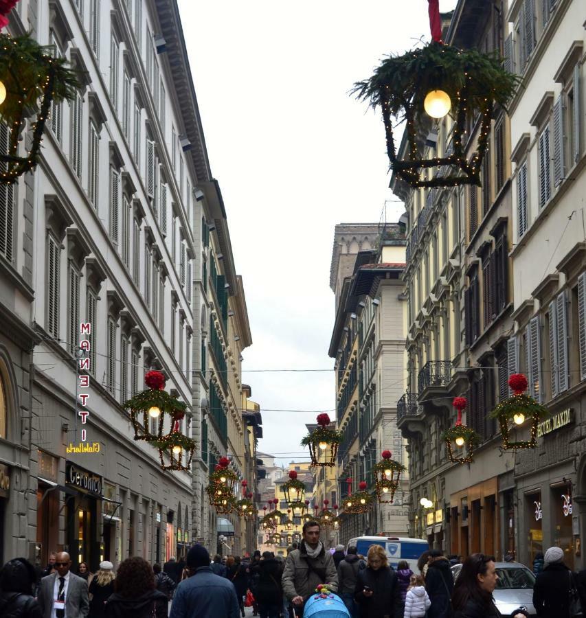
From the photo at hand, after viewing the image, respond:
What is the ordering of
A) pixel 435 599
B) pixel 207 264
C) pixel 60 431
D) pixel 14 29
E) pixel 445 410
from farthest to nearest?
1. pixel 207 264
2. pixel 445 410
3. pixel 60 431
4. pixel 14 29
5. pixel 435 599

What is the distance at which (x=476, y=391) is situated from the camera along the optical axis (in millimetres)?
41281

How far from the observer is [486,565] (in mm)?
8273

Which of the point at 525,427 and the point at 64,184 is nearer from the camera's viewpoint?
the point at 64,184

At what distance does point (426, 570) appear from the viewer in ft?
58.6

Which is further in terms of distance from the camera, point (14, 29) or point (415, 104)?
point (14, 29)

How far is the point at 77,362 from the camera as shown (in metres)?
26.3

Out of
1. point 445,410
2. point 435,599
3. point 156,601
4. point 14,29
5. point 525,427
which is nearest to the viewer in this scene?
point 156,601

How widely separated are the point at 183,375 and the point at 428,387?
12.1m

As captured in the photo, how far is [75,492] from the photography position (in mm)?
25250

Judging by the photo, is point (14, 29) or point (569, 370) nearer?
point (14, 29)

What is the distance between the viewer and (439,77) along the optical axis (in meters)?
10.4

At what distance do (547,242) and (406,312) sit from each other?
3755 cm

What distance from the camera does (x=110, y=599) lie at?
32.2ft

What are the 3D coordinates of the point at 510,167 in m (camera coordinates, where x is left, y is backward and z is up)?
(-6.10, -35.78, 3.97)

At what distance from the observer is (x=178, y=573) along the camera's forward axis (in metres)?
30.9

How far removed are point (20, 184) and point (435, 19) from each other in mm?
12508

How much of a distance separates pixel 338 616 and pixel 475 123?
30224mm

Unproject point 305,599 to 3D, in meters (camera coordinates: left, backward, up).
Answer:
(-0.14, -14.24, -3.23)

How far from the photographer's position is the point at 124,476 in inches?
1383

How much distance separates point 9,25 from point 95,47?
9620 millimetres

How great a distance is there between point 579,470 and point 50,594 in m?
13.8

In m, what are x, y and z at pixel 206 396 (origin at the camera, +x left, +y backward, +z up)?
(4.27, -63.00, -4.32)
